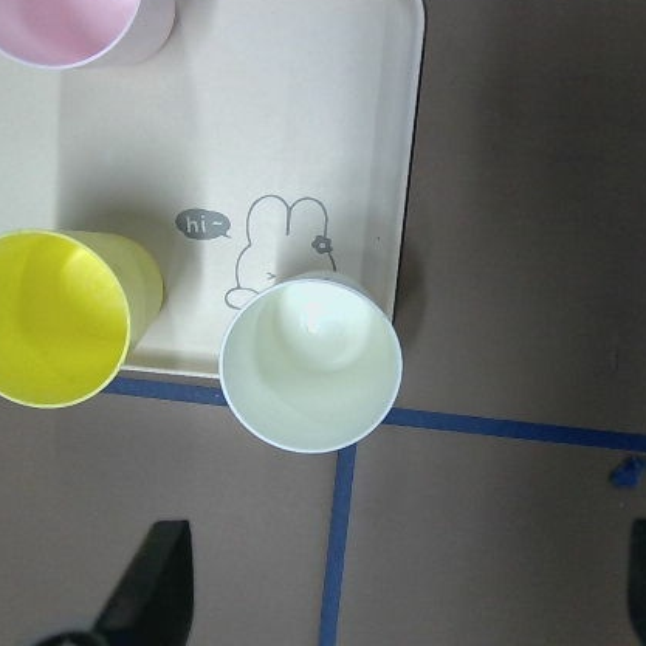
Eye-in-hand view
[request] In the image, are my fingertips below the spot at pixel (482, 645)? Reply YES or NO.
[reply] NO.
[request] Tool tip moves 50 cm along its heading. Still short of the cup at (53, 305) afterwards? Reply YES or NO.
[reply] NO.
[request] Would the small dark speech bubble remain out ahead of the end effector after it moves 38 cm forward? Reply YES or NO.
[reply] NO.
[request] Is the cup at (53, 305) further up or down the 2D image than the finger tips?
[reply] Up.
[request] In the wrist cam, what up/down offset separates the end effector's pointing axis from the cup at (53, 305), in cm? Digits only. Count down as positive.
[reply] -2.1
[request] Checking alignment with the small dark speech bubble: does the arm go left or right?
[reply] left
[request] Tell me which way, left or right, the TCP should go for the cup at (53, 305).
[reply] left
